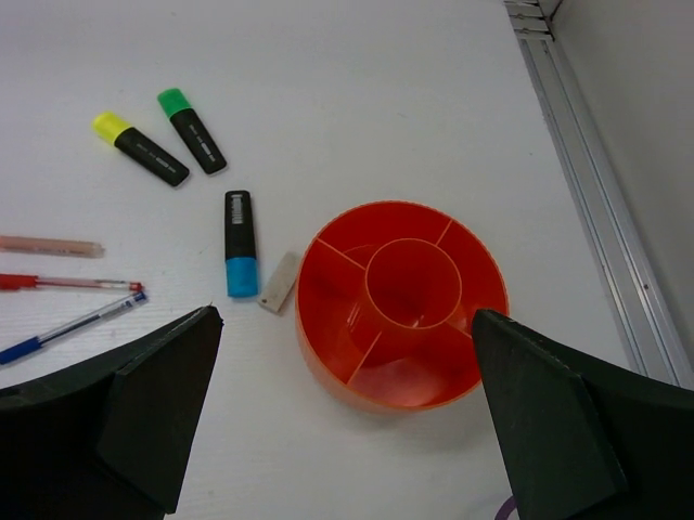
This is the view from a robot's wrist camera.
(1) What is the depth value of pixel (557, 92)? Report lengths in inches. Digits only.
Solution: 21.6
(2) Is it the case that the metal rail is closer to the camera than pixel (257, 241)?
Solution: No
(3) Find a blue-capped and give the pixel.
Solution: (241, 244)
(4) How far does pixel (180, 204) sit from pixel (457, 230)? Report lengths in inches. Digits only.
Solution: 10.0
